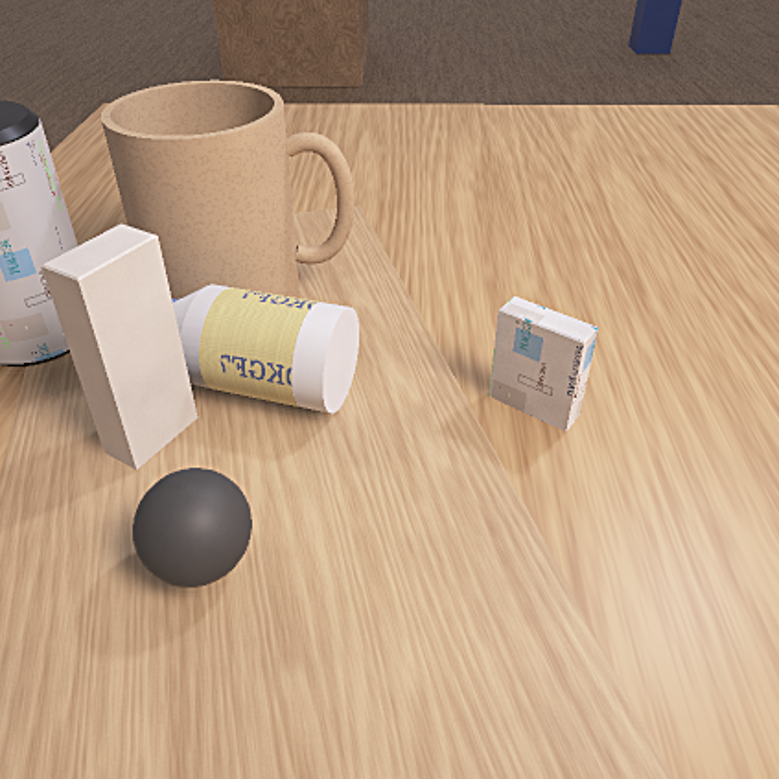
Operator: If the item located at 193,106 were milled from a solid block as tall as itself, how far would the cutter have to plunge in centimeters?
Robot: 11.1
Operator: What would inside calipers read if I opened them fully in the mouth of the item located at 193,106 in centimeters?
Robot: 8.1
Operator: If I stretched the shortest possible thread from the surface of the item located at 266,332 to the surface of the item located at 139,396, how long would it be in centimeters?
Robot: 0.5
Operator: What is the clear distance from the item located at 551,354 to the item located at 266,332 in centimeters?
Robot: 6.8
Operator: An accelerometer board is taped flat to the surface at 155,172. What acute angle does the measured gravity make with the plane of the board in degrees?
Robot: 0
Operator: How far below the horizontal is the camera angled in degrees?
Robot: 40
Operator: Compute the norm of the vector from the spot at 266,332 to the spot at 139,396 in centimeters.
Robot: 6.1
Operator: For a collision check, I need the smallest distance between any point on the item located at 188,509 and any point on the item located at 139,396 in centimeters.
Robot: 4.0
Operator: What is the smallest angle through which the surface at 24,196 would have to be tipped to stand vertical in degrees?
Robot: 0
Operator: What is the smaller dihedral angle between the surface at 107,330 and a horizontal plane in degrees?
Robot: 90
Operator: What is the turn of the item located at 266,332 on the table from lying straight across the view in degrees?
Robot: 17
